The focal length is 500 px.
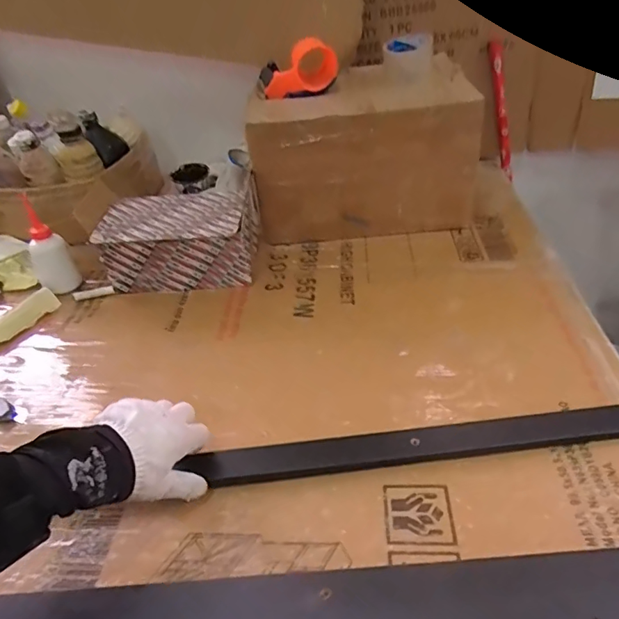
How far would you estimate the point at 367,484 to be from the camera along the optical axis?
50.5cm

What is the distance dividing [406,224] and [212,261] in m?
0.34

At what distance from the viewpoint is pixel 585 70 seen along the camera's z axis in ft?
3.01

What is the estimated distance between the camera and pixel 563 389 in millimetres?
580

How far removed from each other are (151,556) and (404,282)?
1.649 feet

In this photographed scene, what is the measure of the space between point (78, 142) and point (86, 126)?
0.07m

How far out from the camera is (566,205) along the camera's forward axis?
1.10m

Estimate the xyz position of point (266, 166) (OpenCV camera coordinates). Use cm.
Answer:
(-6.8, -22.5, 78.3)

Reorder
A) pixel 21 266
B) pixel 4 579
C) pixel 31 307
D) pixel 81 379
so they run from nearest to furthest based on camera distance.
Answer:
pixel 4 579 → pixel 81 379 → pixel 31 307 → pixel 21 266

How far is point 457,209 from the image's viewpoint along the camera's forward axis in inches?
32.74

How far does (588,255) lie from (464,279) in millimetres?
602

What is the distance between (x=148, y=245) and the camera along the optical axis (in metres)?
0.72

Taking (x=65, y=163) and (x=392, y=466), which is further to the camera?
(x=65, y=163)

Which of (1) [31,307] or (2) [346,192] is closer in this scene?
(1) [31,307]

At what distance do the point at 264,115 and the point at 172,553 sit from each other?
613 mm

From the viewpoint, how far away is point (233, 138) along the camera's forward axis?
1120 millimetres

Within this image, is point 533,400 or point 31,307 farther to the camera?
point 31,307

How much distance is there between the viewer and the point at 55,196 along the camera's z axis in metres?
0.79

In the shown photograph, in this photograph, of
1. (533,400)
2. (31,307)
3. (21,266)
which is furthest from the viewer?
(21,266)

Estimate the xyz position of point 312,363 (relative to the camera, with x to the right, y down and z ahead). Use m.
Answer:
(0.004, 0.071, 0.659)

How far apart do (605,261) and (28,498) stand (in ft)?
4.08

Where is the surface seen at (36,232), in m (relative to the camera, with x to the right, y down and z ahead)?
(-0.392, -0.110, 0.714)

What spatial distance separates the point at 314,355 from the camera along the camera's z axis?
67.3 cm
